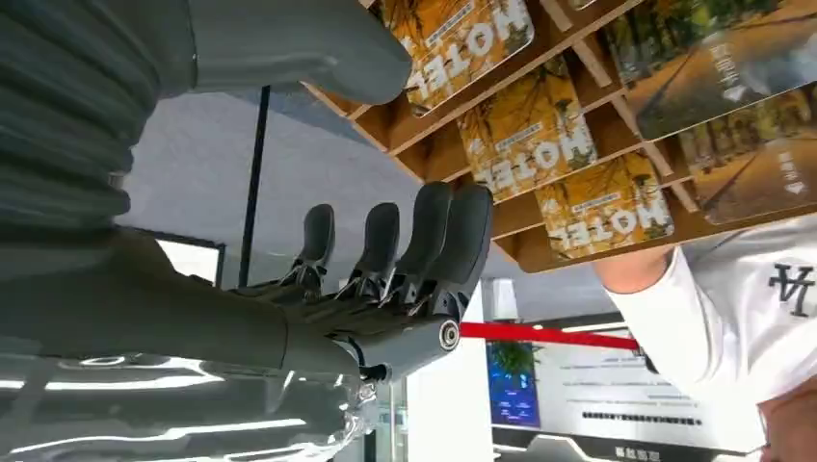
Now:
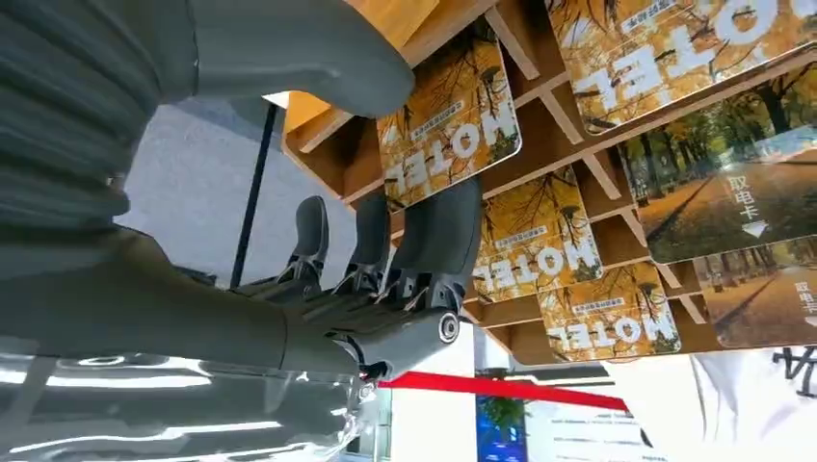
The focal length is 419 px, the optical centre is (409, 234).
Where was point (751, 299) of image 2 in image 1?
[736, 176]
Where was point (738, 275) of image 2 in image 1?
[725, 155]
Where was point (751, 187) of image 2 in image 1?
[731, 53]
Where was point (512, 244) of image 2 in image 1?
[510, 145]
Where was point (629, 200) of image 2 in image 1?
[619, 86]
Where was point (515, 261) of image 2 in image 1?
[515, 160]
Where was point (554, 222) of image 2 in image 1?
[549, 117]
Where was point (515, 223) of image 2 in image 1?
[513, 124]
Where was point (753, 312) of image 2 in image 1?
[739, 188]
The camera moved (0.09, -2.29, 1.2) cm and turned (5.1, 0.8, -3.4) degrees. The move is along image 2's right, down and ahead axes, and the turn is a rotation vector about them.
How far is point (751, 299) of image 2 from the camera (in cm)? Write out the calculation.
In image 1: (736, 176)
Lens distortion: small
Corrected for the turn = (736, 176) rotated by (-5.1, -0.8, 3.4) degrees = (726, 233)
Shift in y = 233 − 299 = -66 px
Pixels from centre = 233 − 234 = -1 px
Depth = (focal length × move down − pixels from centre × move ahead) ÷ shift = (419 × (-2.29) − (-1) × 1.2) ÷ (-66) = (-959.51 − (-1.2)) ÷ (-66) = -958.31 ÷ (-66) = 14.5 cm
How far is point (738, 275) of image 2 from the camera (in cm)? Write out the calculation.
In image 1: (725, 155)
Lens distortion: small
Corrected for the turn = (725, 155) rotated by (-5.1, -0.8, 3.4) degrees = (716, 212)
Shift in y = 212 − 275 = -63 px
Pixels from centre = 212 − 234 = -22 px
Depth = (focal length × move down − pixels from centre × move ahead) ÷ shift = (419 × (-2.29) − (-22) × 1.2) ÷ (-63) = (-959.51 − (-26.4)) ÷ (-63) = -933.11 ÷ (-63) = 14.8 cm
